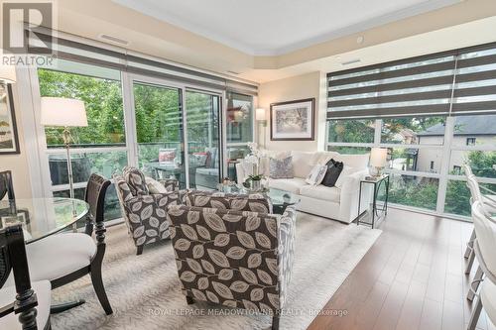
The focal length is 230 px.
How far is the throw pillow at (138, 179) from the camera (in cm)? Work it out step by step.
Endpoints: (129, 166), (143, 195)
True size ≈ 34.2 cm
Apparent size = √((143 − 129)² + (195 − 166)²) = 32 px
Depth = focal length × true size / apparent size = 230 × 34.2 / 32 = 245.8 cm
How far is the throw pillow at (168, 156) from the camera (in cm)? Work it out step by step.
Endpoints: (158, 156), (176, 156)
True size ≈ 30.3 cm
Apparent size = 176 − 158 = 18 px
Depth = focal length × true size / apparent size = 230 × 30.3 / 18 = 387.2 cm
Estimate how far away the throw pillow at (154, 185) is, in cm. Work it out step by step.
Endpoints: (145, 180), (167, 191)
True size ≈ 28.5 cm
Apparent size = √((167 − 145)² + (191 − 180)²) = 25 px
Depth = focal length × true size / apparent size = 230 × 28.5 / 25 = 262.2 cm
